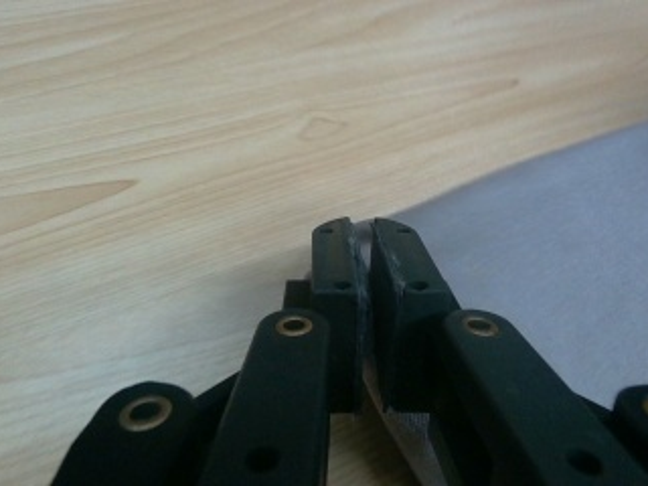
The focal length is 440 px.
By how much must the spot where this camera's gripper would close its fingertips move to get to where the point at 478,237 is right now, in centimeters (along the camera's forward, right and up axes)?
(3.8, 4.5, 0.9)

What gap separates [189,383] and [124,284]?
0.04m

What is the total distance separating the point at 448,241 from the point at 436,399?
0.264 feet

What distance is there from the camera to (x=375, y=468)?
116 mm

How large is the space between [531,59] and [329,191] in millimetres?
137

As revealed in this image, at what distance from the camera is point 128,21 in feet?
0.65

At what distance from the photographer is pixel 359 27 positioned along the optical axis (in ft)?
0.70

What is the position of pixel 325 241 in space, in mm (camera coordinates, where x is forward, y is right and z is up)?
(95, 0, 0)

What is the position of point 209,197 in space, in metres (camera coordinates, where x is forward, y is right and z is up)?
(0.154, -0.040, 0.016)

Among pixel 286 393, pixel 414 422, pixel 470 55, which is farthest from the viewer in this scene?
pixel 470 55

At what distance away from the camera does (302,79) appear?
0.19 metres

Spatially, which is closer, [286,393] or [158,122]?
[286,393]

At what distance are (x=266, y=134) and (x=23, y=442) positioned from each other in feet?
0.41

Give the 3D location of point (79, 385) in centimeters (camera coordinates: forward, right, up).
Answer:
(11.9, -6.7, -3.9)

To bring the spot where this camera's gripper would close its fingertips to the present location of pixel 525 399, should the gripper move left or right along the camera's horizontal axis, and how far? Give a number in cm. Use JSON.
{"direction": "right", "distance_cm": 1.7}

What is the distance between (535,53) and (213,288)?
0.20 m

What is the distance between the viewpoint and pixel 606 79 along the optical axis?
217 mm

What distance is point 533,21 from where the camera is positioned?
0.775 feet

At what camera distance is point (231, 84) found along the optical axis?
184mm

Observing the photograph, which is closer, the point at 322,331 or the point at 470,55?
the point at 322,331

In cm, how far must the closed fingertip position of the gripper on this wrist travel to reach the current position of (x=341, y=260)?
2.6

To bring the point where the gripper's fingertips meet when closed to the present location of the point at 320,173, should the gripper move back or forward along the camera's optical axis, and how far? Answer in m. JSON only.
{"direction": "forward", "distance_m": 0.052}

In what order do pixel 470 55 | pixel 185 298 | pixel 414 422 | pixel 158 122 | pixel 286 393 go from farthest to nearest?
pixel 470 55
pixel 158 122
pixel 185 298
pixel 414 422
pixel 286 393

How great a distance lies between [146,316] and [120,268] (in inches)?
0.75

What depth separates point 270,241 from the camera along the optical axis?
14.8 centimetres

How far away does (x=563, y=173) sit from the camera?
17.7 cm

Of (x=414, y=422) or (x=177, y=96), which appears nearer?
(x=414, y=422)
